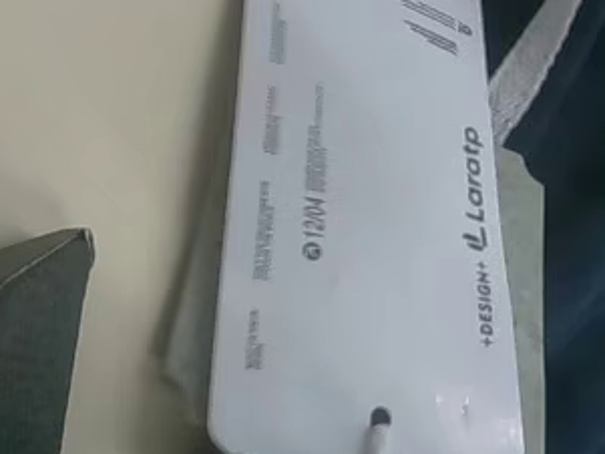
Q: For this image, determine the depth of the white paper tag at [366, 256]. (in metres) No need to be exact.
A: 0.13 metres
Q: Report the depth value at the spot at [17, 358]. (in metres) No need to be exact.
A: 0.07 metres
Q: depth of the spot at [141, 414]
(in metres) No need to be exact.
A: 0.11 metres
Q: camera to the spot at [218, 270] distance pls
(in metres) No need to be exact.
A: 0.13 metres
